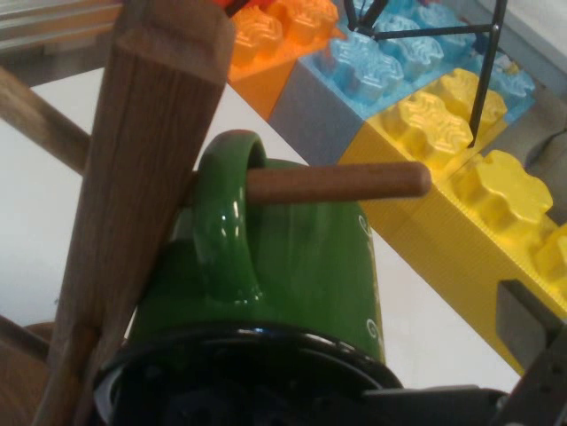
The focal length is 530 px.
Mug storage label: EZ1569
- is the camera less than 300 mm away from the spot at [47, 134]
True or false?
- true
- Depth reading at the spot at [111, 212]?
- about 129 mm
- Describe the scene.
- A mug hangs by its handle from a peg on a wooden stand, above a white surface. Large toy-style bricks in orange, blue and yellow sit behind it. Dark gripper parts show at the lower right.
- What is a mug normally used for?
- It is used for holding drinks such as coffee or tea.
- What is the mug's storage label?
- The mug's storage label is EZ1569.
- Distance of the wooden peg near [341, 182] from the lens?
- about 129 mm
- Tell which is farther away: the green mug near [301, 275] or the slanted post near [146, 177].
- the green mug
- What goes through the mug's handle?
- A wooden peg
